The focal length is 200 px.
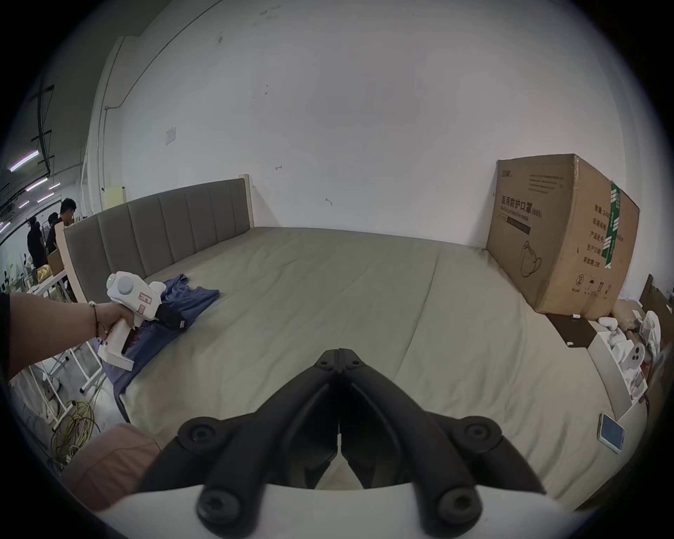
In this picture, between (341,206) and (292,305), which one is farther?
(341,206)

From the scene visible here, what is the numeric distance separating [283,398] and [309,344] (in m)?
0.328

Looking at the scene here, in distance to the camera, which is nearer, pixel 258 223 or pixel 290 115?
pixel 290 115

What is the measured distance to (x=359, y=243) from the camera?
0.928 meters

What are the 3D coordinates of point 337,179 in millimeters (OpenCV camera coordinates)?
(5, -508, 1052)

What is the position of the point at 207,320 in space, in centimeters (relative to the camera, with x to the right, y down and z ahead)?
(-32.7, 12.7, 42.6)

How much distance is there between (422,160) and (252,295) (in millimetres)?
990

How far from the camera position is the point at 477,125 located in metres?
0.674

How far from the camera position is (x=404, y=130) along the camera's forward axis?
0.826 metres

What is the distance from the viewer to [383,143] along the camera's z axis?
89.1 cm

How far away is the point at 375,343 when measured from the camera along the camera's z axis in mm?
378

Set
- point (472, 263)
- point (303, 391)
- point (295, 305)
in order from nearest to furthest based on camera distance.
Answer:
point (303, 391)
point (295, 305)
point (472, 263)

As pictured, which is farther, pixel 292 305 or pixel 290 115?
pixel 290 115

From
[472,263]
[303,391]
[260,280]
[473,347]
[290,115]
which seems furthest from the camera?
[290,115]

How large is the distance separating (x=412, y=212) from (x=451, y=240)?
0.888ft

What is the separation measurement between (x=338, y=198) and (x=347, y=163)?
0.208 metres

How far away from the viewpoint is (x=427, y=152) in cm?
84.0

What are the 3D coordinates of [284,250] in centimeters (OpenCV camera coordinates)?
(-23.3, -8.4, 85.6)

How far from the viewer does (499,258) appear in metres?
0.735

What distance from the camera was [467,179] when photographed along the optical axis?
824 mm

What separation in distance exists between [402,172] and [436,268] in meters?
0.568

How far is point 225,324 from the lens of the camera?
0.420 meters

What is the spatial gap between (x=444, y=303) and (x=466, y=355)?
18.8 centimetres
